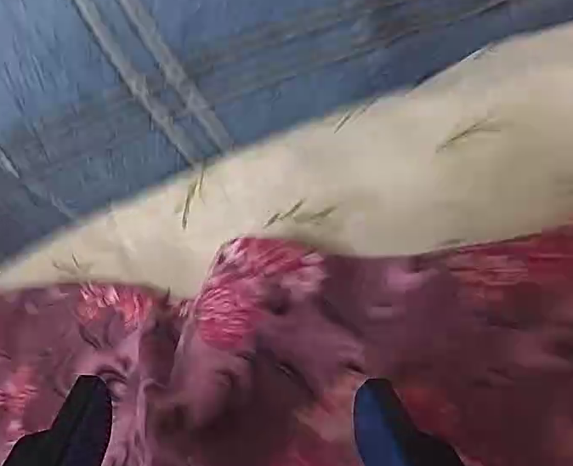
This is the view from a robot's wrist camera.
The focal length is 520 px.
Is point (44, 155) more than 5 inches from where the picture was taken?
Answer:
Yes.
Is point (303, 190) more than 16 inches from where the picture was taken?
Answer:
No.
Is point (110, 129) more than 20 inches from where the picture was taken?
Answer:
No.
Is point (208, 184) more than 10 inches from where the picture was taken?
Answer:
No.
